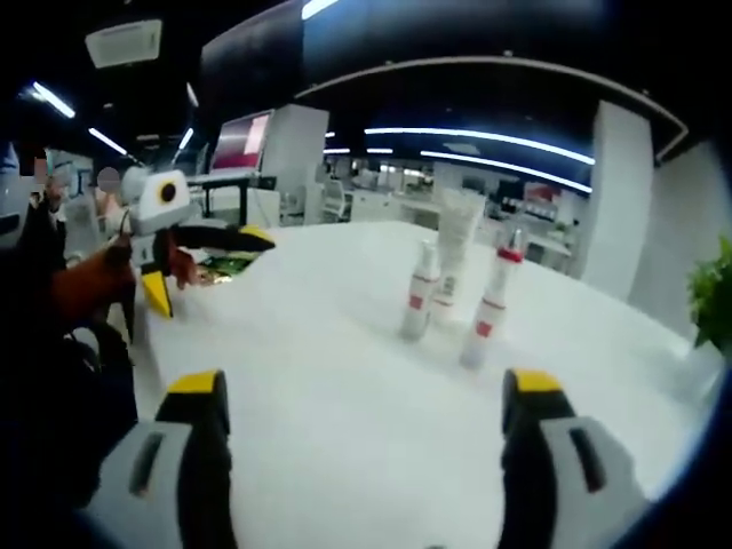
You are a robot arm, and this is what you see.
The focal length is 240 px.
- The white desk near (343, 435) is how far from the camera?
- 16.9 cm
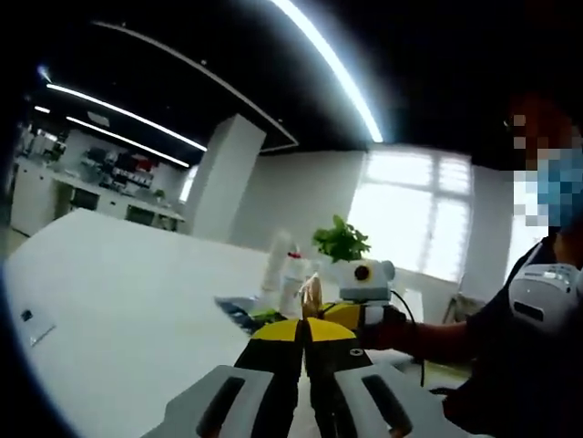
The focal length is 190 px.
- Pixel (348, 129) is how far from the camera?
- 265.2 cm
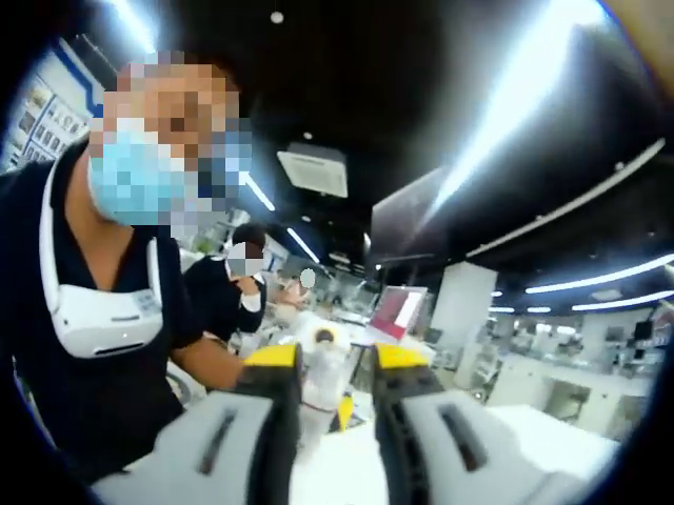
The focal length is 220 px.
- Pixel (457, 378) is how far from the camera?
- 294.5 cm
